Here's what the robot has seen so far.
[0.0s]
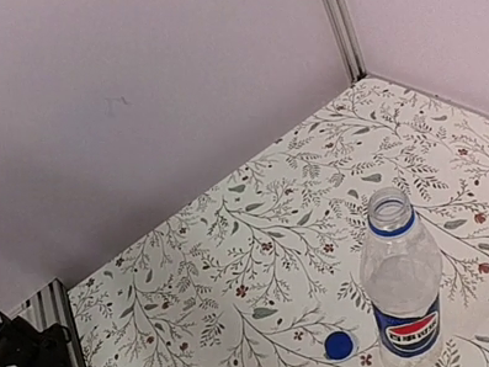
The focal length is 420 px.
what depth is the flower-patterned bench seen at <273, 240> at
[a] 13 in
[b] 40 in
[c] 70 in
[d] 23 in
d
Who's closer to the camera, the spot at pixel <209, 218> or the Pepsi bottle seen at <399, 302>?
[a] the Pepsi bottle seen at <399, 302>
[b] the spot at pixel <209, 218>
a
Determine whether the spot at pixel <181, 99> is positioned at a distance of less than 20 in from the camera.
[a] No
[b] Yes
a
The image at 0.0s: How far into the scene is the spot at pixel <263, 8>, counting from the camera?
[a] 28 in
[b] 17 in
a
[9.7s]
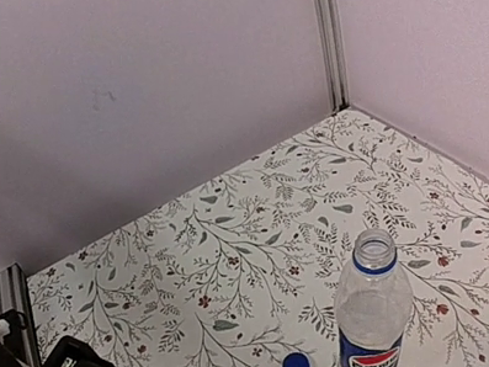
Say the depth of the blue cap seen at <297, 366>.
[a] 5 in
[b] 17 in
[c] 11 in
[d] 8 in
b
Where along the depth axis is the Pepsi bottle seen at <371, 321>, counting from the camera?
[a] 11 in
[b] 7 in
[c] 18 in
a
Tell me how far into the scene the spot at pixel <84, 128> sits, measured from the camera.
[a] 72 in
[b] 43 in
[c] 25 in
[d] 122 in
c
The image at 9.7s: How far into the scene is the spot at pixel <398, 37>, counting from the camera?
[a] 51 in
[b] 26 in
b
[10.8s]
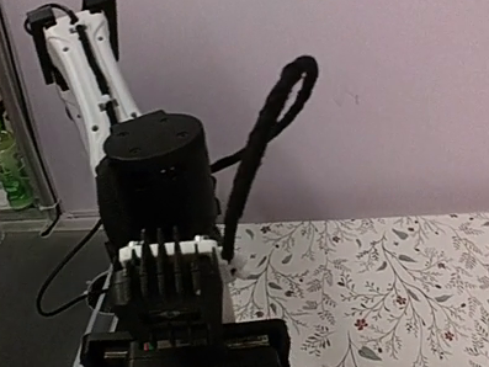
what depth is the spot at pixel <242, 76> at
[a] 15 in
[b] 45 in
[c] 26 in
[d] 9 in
c
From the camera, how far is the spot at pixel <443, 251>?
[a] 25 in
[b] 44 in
a
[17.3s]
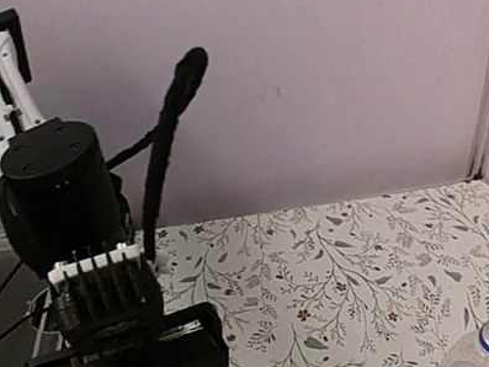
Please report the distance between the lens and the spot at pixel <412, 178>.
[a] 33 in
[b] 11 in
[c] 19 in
a
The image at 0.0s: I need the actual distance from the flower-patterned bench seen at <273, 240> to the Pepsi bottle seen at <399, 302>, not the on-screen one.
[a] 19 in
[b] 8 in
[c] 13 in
c
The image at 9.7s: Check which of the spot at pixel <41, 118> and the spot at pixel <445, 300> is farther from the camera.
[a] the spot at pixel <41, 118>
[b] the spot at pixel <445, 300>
a
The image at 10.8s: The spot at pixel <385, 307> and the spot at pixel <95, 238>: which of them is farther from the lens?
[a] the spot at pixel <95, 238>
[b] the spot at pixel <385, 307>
a
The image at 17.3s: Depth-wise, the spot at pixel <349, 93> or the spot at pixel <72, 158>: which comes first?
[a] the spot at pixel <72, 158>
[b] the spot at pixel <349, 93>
a
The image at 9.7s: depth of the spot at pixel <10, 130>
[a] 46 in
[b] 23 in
b
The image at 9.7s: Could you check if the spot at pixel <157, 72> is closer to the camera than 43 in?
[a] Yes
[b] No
a
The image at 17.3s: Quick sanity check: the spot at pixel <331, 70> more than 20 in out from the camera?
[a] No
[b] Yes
b
